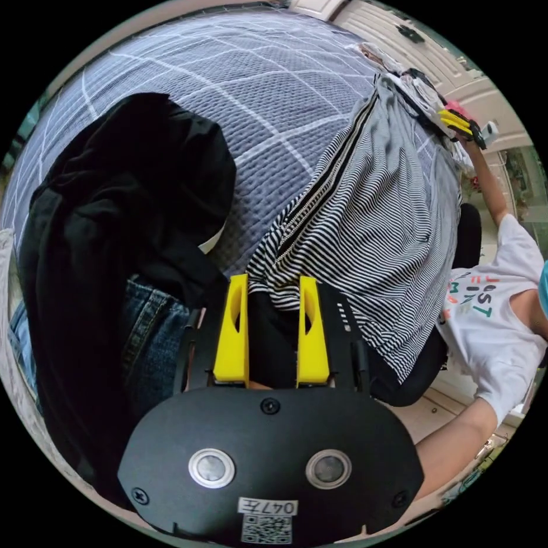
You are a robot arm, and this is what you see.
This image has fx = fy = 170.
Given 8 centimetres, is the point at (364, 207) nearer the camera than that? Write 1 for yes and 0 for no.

0

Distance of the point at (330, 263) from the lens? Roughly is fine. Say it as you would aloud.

sixteen centimetres

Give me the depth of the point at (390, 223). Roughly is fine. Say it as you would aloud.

eighteen centimetres

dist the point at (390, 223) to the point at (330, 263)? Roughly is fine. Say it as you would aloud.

twelve centimetres

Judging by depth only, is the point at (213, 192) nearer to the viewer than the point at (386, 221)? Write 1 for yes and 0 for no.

1

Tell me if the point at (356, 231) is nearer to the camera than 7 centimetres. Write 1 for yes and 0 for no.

0

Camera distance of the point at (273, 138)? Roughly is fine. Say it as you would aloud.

fifteen centimetres

